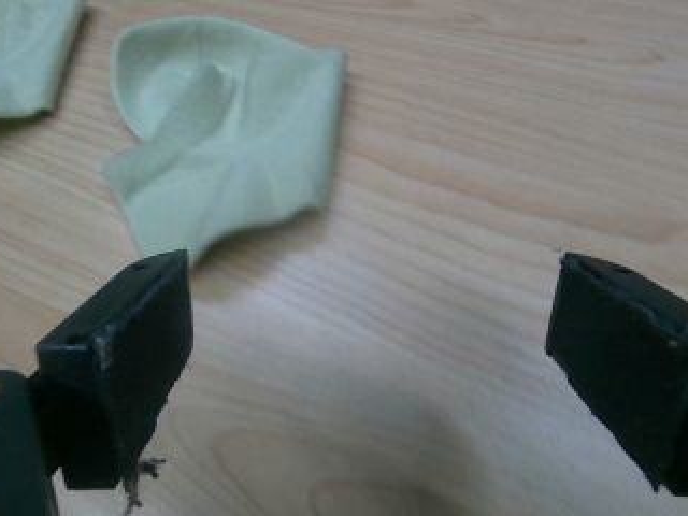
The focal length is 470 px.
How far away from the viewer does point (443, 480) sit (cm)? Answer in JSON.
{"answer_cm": 12.1}
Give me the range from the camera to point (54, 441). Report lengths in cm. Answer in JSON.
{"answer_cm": 6.4}
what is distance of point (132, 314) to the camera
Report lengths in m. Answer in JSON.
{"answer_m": 0.070}
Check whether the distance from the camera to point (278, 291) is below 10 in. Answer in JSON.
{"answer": true}
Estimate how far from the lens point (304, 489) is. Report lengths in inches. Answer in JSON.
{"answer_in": 4.7}
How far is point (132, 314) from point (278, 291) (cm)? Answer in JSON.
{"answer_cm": 8.2}
